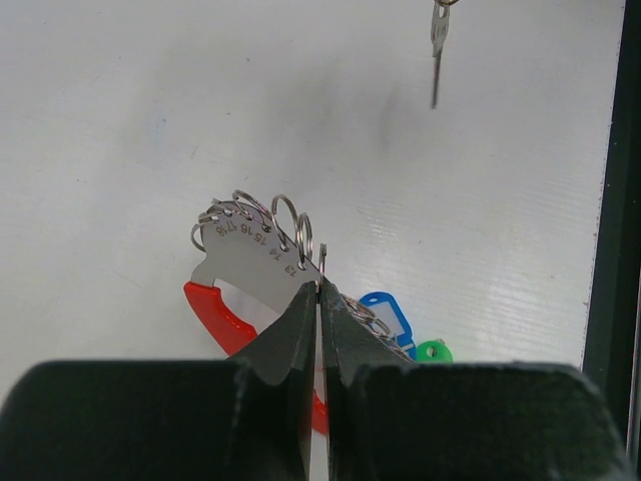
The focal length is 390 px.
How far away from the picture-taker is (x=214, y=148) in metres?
0.271

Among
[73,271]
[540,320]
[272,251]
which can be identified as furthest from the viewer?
[73,271]

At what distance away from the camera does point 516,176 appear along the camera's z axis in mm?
252

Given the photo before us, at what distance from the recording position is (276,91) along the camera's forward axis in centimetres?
28.2

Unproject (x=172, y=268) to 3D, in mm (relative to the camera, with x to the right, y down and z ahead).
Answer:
(-94, 13, 246)

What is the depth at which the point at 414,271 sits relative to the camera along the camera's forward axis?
23.8cm

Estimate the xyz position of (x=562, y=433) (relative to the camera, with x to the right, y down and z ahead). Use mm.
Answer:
(18, 14, 30)

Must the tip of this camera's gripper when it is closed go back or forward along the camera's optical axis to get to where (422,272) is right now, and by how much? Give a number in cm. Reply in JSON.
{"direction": "forward", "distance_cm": 8.8}

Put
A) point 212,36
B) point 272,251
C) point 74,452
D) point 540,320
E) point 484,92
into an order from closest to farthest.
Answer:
point 74,452
point 272,251
point 540,320
point 484,92
point 212,36

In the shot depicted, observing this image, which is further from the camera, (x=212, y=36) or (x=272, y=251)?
(x=212, y=36)

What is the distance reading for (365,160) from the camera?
261 millimetres

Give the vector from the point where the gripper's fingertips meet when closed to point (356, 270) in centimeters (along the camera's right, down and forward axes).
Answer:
(2.2, -0.3, 9.0)

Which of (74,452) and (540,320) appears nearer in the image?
(74,452)

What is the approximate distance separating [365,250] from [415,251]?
3.1 centimetres

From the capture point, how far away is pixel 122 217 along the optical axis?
258 mm

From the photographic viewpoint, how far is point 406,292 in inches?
9.21

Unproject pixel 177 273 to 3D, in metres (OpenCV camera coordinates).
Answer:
(-0.090, 0.016, 0.245)

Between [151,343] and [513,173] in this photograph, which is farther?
[513,173]

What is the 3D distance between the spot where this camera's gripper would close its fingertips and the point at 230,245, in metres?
0.046

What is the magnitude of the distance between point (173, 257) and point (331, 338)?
0.183m

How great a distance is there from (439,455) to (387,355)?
0.176ft

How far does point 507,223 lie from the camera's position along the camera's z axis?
243mm

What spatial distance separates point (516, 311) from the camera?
0.746 ft

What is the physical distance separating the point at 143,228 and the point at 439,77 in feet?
0.749

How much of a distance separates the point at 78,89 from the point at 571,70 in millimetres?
360

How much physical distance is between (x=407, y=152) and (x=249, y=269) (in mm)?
146

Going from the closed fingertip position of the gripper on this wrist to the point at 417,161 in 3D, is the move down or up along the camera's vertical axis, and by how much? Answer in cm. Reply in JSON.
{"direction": "up", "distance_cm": 7.3}
